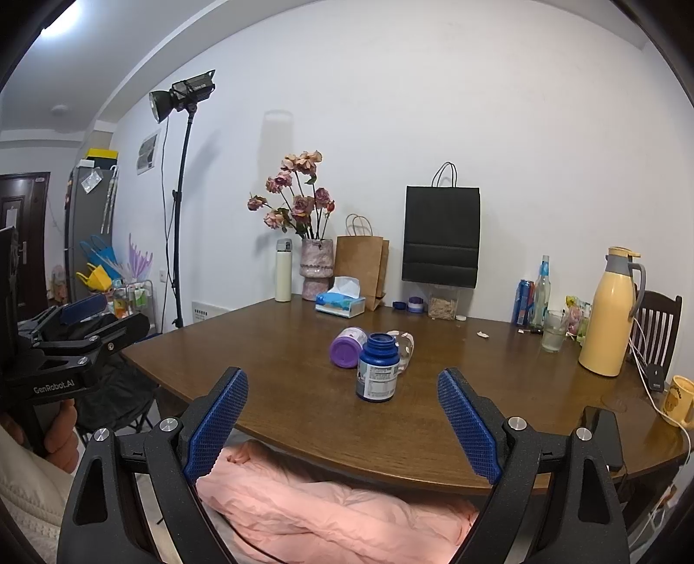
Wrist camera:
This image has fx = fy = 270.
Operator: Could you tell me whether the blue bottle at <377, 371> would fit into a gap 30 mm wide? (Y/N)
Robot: N.
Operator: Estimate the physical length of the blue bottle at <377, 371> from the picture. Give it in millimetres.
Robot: 107 mm.
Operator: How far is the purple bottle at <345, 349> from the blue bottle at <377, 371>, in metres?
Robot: 0.124 m.
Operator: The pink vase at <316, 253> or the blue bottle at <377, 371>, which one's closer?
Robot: The blue bottle.
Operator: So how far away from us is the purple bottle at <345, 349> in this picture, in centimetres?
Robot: 48.9 cm.
